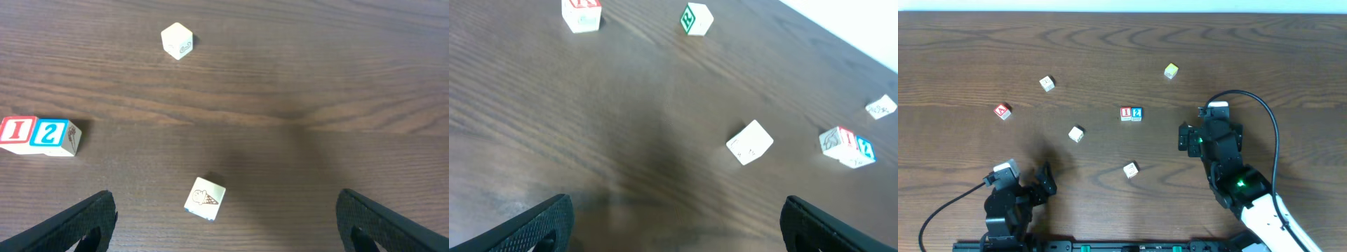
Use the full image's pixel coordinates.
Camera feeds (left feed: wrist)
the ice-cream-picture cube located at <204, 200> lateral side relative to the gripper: left
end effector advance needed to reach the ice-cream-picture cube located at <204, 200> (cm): 9
